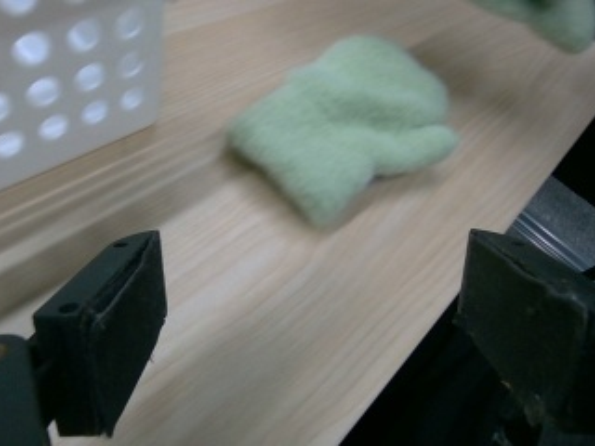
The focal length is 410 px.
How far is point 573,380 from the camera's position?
0.213 feet

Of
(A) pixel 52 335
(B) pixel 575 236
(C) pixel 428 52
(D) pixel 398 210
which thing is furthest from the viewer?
(B) pixel 575 236

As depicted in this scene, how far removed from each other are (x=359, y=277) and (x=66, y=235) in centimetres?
10.8

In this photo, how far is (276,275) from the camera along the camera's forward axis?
0.15 meters

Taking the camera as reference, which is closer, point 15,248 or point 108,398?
point 108,398

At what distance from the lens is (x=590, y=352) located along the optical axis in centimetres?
6.3

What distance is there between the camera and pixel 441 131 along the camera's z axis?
0.633 feet

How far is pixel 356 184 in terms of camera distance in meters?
0.17

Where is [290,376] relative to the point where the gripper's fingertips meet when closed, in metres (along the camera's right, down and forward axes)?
(-0.008, 0.042, 0.017)

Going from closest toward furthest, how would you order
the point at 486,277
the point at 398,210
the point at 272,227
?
the point at 486,277 < the point at 272,227 < the point at 398,210

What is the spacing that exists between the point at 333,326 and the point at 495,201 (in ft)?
0.39

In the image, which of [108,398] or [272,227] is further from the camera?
[272,227]

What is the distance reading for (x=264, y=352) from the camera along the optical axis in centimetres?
13.3

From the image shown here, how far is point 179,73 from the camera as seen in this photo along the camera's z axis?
0.20 meters

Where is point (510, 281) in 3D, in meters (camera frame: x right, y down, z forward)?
(0.041, 0.011, 0.080)

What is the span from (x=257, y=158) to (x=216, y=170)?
0.02 metres

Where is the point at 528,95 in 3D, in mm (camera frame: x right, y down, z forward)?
(157, -87, 279)

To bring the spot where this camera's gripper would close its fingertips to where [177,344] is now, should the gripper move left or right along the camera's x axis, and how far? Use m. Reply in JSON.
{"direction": "left", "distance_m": 0.043}

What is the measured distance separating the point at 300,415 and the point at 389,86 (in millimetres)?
148

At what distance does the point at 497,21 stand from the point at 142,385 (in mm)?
364

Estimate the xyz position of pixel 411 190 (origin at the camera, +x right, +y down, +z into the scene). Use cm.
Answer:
(5.5, -1.6, 19.6)

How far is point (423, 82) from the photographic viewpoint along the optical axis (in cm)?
20.4

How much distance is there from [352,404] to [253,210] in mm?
79

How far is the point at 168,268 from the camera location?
0.457ft

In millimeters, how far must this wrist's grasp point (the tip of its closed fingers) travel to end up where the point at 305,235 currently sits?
50

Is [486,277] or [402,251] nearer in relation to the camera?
[486,277]

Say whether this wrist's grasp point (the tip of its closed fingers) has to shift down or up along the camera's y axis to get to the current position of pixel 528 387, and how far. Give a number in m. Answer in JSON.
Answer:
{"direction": "down", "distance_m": 0.023}
